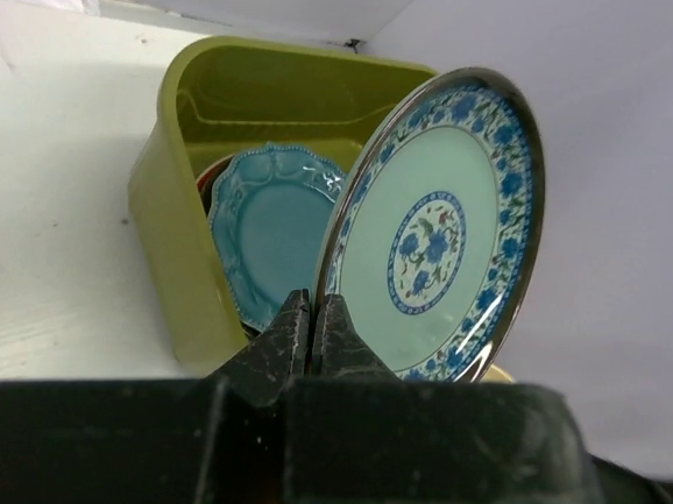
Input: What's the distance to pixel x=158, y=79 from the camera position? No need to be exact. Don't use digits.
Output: nineteen inches
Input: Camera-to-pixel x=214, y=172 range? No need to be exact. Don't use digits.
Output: seventeen inches
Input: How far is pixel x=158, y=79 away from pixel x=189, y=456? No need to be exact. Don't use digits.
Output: twenty inches
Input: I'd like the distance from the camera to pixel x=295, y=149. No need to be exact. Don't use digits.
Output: eighteen inches
